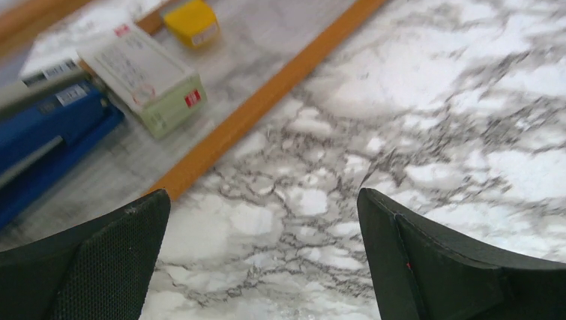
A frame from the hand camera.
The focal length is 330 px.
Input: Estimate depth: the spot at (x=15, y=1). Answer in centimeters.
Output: Approximately 11.2 cm.
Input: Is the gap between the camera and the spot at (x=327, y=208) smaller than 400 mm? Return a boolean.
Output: True
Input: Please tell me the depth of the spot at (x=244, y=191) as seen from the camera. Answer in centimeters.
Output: Approximately 24.4 cm.
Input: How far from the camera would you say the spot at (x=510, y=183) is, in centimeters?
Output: Approximately 22.6 cm.
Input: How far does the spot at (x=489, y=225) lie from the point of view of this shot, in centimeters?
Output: Approximately 21.3 cm.
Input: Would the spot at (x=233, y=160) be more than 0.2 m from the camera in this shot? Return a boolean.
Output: True
